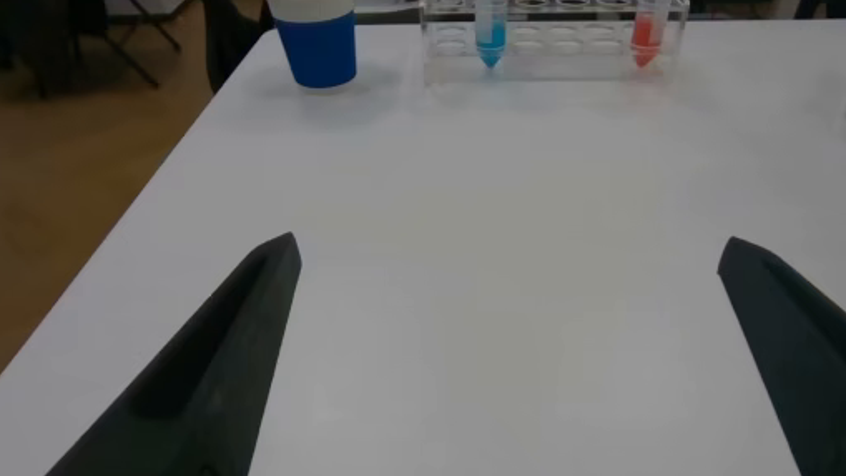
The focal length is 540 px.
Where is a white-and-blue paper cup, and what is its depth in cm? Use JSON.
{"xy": [313, 2], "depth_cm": 43.7}
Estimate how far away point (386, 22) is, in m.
2.007
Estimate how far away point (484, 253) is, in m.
0.338
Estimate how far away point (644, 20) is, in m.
0.491
